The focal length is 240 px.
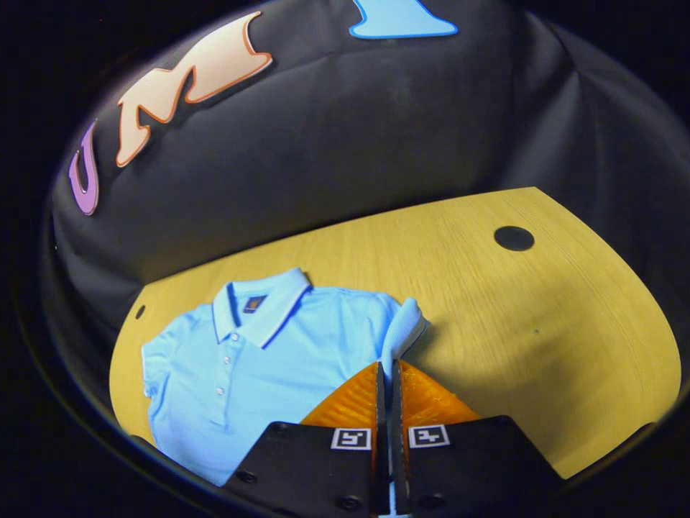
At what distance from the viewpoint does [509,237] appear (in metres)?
0.23

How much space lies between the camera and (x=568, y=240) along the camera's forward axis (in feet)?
0.61

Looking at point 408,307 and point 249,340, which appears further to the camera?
point 249,340

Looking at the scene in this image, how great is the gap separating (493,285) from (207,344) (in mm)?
365

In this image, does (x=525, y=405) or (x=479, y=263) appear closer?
(x=525, y=405)

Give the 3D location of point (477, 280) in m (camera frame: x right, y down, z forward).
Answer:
(0.133, 0.025, 0.203)

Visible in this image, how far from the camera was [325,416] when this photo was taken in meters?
0.07

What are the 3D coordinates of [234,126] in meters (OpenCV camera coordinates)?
(-0.176, -0.219, 0.257)

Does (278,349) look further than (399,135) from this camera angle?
No

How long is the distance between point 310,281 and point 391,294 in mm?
111

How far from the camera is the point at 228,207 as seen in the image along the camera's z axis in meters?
0.35

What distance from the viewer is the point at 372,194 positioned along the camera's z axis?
349mm

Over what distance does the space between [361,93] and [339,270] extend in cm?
28.0

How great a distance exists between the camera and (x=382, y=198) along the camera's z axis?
1.162 feet

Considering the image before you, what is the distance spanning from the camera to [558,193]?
0.33 m

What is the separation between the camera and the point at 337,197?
0.35 metres

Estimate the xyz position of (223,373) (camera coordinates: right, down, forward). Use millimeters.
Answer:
(-149, 145, 209)

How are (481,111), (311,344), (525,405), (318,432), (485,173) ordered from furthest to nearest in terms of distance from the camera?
1. (485,173)
2. (481,111)
3. (311,344)
4. (525,405)
5. (318,432)

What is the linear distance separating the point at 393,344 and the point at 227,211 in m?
0.36

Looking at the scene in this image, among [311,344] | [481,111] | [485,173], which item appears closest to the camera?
[311,344]

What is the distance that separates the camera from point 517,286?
17.8 cm

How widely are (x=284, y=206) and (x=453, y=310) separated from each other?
11.87 inches

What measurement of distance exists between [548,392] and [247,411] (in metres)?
0.27
